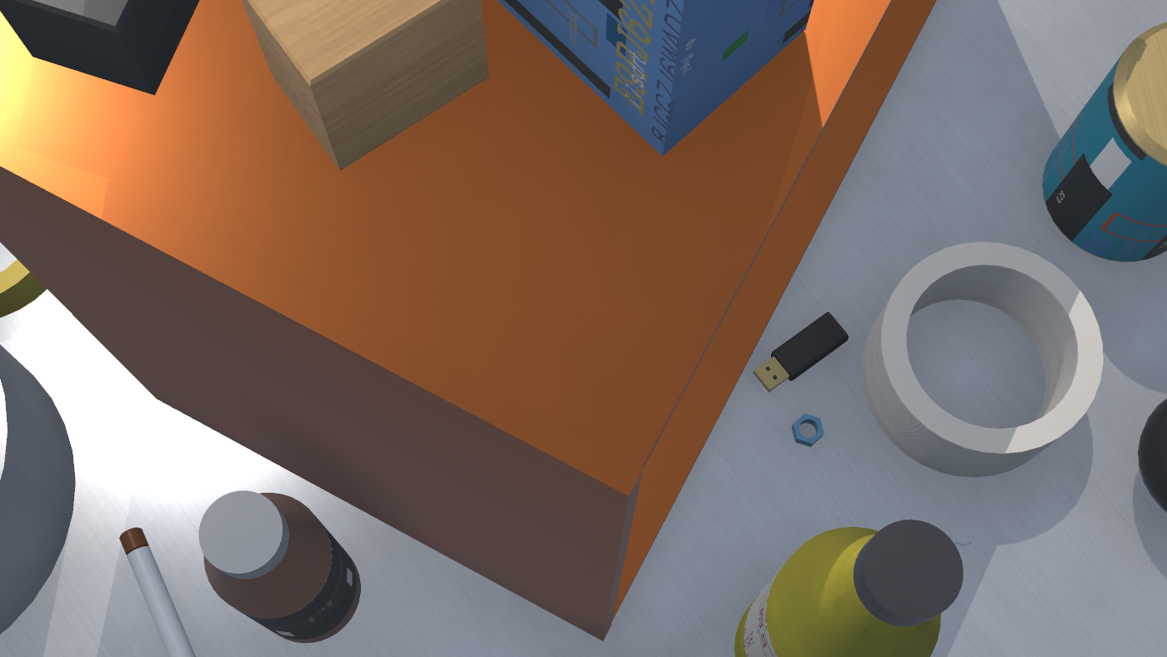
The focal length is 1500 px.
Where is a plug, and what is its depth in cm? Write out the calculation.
Location: (802, 352)
Edge pixels: (760, 381), (839, 324)
Span in pixels = √((839 − 760)² + (381 − 324)²) = 97 px
Real span ≈ 4.7 cm
Distance = focal length × real span ÷ span in pixels = 1500 × 4.7 ÷ 97 = 72.7 cm
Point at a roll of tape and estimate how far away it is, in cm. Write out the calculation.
Location: (1031, 308)
Edge pixels: (884, 431), (1074, 283)
Span in pixels = √((1074 − 884)² + (431 − 283)²) = 241 px
Real span ≈ 10.7 cm
Distance = focal length × real span ÷ span in pixels = 1500 × 10.7 ÷ 241 = 66.6 cm
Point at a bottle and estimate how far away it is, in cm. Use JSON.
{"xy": [856, 595], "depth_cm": 47.0}
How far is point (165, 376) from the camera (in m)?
0.612
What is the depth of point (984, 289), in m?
0.706
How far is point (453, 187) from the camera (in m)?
0.394
